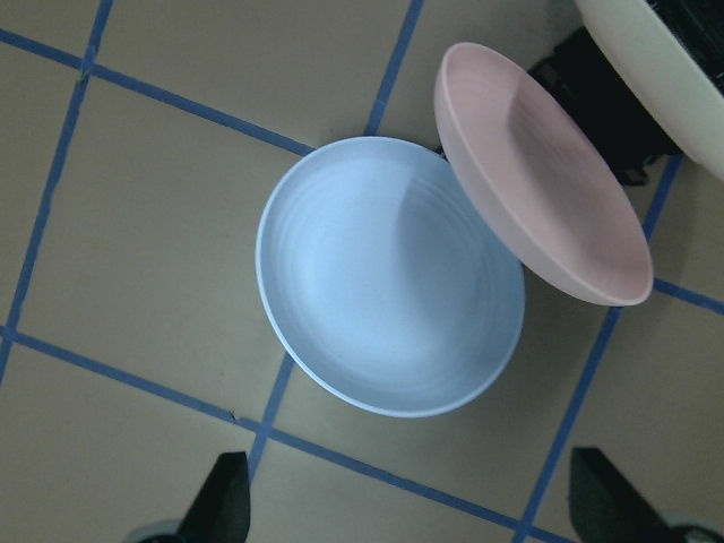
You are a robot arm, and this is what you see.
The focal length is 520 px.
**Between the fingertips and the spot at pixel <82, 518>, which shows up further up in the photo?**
the fingertips

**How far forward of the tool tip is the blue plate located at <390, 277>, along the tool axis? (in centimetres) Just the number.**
25.5

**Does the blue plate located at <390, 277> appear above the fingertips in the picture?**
yes

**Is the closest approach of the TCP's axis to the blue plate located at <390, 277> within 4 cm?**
yes

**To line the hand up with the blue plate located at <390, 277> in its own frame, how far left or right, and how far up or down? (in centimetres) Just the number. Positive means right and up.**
(0.6, 2.6)

